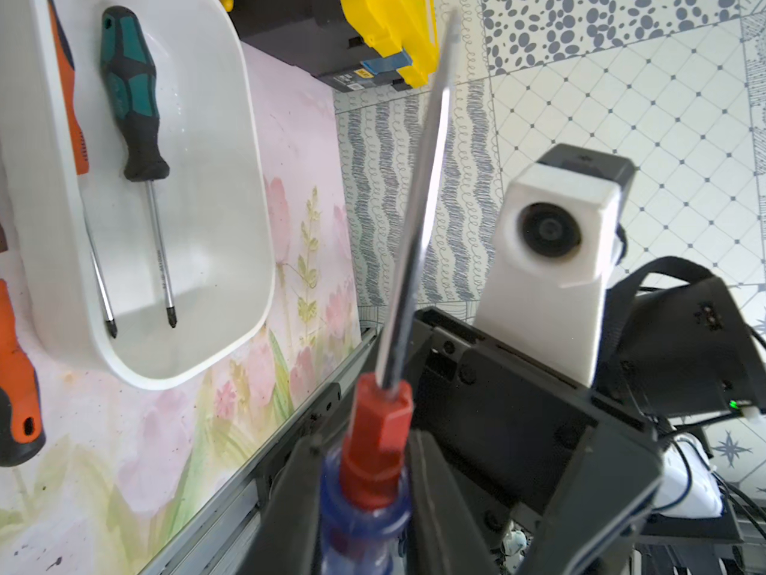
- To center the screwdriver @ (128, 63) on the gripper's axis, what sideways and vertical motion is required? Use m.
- 0.153 metres left; 0.060 metres up.
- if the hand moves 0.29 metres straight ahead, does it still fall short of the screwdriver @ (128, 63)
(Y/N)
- N.
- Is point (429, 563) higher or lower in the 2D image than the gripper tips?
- Lower.
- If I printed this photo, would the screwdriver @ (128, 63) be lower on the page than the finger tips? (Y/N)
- N.
